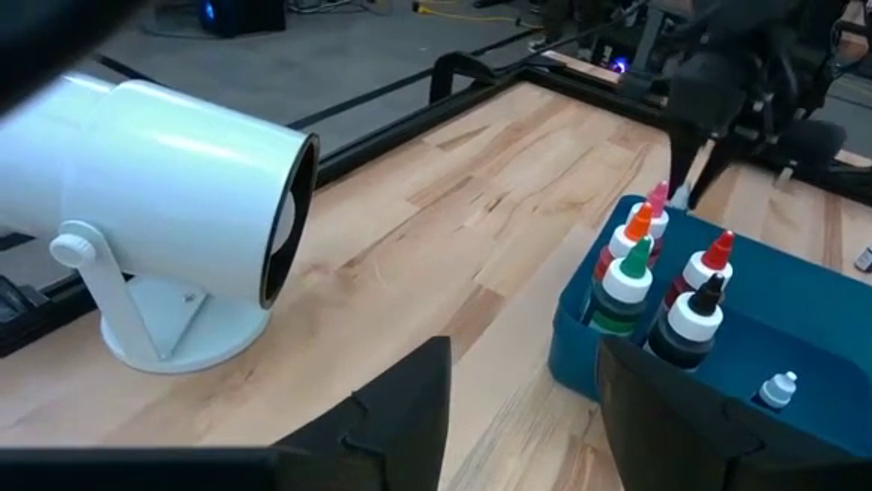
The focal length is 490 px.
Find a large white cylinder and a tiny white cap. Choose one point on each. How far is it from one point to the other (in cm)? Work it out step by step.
Large white cylinder: pixel (135, 159), depth: about 22.7 cm
Tiny white cap: pixel (778, 389), depth: about 32.0 cm
Difference in the image plane: about 38.2 cm
Depth difference = 32.0 - 22.7 = 9.3 cm
Total distance = sqrt(difference in the image plane^2 + depth difference^2) = sqrt(38.2^2 + 9.3^2) = 39.3 cm
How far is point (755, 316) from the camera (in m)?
0.433
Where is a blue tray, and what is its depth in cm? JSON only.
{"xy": [862, 343], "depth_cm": 40.1}
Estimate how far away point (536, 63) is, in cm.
81.9
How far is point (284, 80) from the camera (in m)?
2.843
